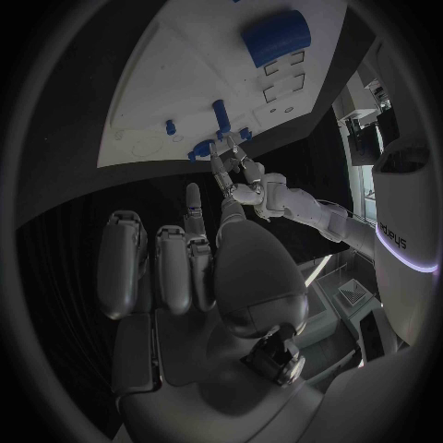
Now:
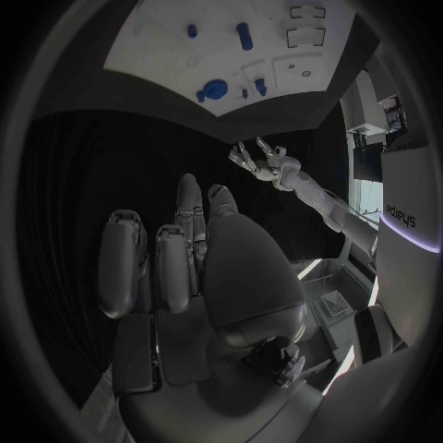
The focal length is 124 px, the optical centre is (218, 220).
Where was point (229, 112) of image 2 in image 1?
[220, 154]
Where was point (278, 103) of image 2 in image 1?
[265, 134]
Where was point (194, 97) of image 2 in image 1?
[186, 157]
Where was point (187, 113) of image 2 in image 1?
[182, 167]
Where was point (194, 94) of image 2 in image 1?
[185, 155]
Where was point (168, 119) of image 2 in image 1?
[166, 175]
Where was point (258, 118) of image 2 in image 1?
[249, 148]
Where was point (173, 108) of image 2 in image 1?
[168, 169]
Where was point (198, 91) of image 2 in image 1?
[189, 152]
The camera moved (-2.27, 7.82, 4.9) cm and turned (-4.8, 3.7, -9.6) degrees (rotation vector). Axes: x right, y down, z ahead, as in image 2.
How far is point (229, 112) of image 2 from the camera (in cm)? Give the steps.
In image 1: (220, 154)
Lens distortion: too large to triangulate
Depth ~ 39.1 cm
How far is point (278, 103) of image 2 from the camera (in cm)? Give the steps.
In image 1: (265, 134)
Lens distortion: too large to triangulate
Depth ~ 33.7 cm
